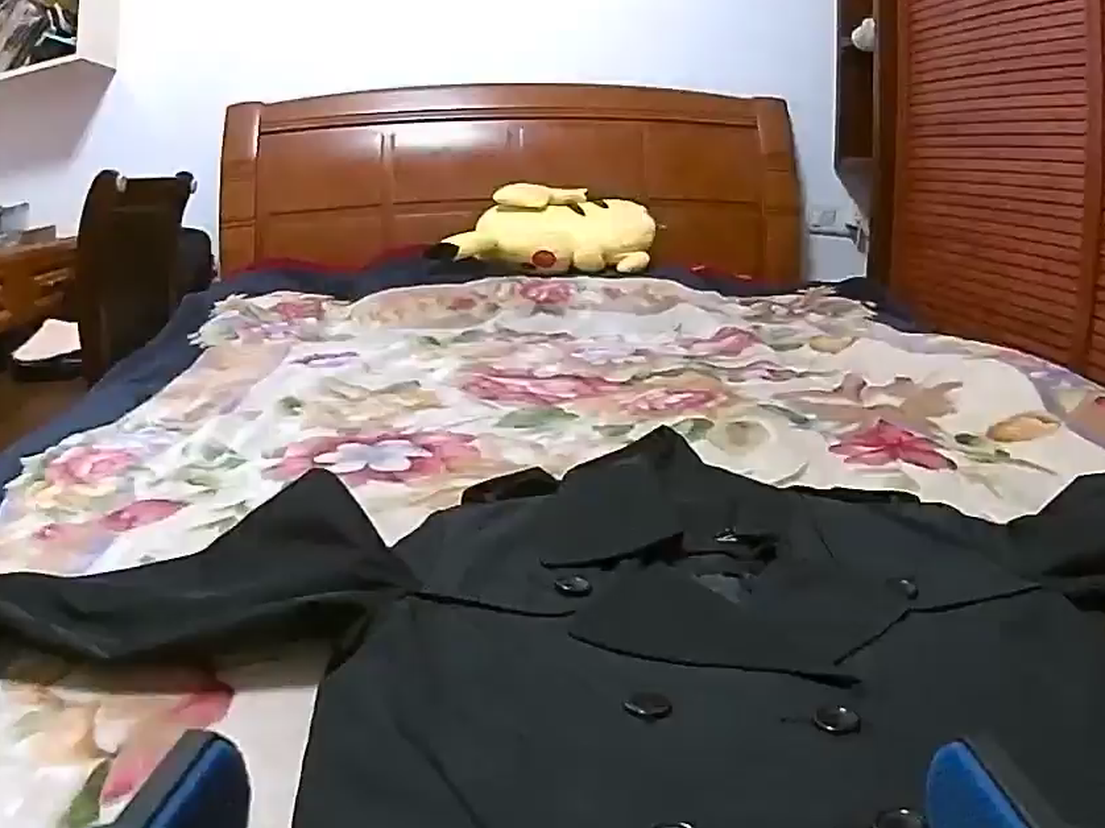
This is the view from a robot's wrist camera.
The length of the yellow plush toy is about 39 centimetres.
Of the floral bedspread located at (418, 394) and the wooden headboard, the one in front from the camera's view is the floral bedspread.
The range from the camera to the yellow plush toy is 170 centimetres.
